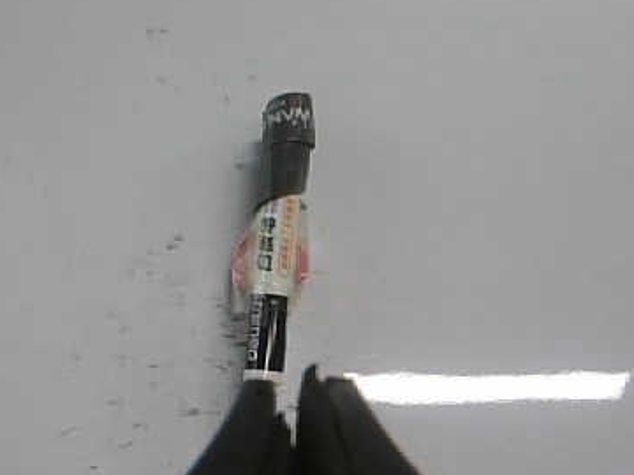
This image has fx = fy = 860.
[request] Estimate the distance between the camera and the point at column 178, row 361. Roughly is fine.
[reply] 33 cm
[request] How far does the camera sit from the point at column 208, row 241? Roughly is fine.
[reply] 35 cm
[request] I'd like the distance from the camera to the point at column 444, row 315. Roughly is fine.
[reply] 34 cm
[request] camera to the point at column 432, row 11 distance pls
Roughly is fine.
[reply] 37 cm
